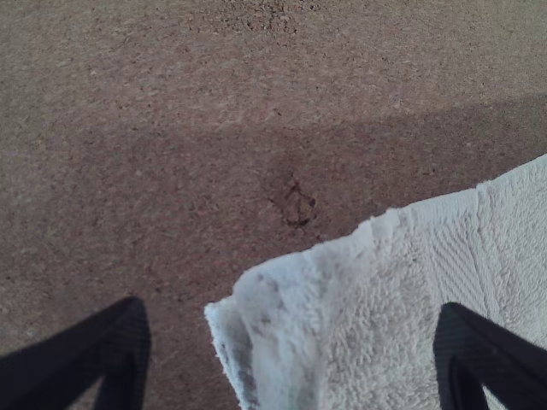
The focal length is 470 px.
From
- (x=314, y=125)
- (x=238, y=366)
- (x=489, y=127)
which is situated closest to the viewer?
(x=238, y=366)

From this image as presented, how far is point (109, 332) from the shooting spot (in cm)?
7.4

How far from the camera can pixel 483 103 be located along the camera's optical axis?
17.6cm

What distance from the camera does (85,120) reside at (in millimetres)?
134

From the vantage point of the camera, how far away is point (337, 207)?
0.150 meters

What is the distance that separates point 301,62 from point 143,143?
6.1cm

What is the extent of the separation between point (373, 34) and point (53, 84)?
118mm

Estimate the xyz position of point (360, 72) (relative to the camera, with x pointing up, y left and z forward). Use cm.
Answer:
(5.1, -2.4, 16.2)

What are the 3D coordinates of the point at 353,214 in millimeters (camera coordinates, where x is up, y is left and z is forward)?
(0, -19, 151)

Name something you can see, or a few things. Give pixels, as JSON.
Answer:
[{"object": "towel", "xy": [350, 317]}]

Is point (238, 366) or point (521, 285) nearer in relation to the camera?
point (238, 366)

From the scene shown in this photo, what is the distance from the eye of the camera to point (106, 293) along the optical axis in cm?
12.7

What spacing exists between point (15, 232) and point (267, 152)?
0.282ft

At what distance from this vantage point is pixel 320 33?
161 mm

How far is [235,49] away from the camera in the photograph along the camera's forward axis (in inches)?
5.94

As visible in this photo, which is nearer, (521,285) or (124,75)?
(124,75)

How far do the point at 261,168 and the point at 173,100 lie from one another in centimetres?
3.6

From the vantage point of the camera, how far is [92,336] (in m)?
0.070
